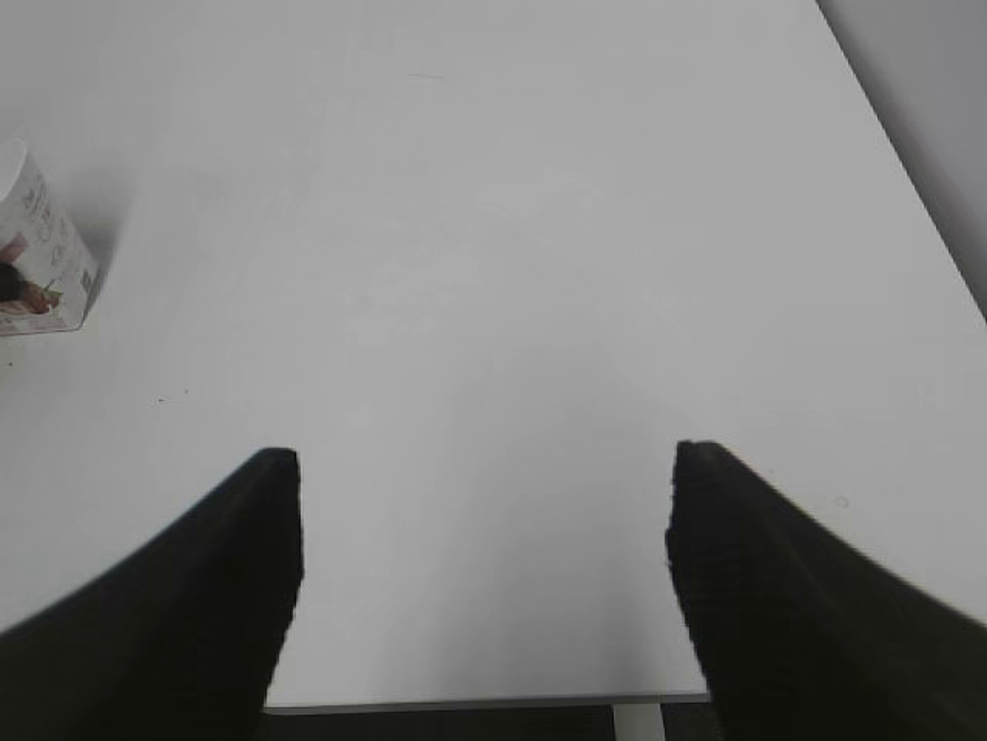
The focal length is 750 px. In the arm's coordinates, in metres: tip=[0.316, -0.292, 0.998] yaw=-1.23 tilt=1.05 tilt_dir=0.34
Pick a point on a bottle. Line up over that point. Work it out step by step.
Bottle: at (37, 255)
Where the gripper would land: (483, 739)
Offset right in the picture ≈ -0.227 m
Offset up in the picture ≈ 0.221 m
Picture right, in the arm's axes = (cos(yaw), sin(yaw)) = (cos(-1.23), sin(-1.23)) = (0.334, -0.942)
Picture up, in the arm's axes = (-sin(yaw), cos(yaw)) = (0.942, 0.334)
Move = offset right · picture right + offset up · picture up = -0.227 · (0.334, -0.942) + 0.221 · (0.942, 0.334) = (0.132, 0.288) m
Target = tip + move = (0.316, -0.292) + (0.132, 0.288) = (0.448, -0.004) m
Length of the move = √(0.132² + 0.288²) = 0.317 m
Lined up before the move (within 0.02 m)? 0.317 ≥ 0.02, so no
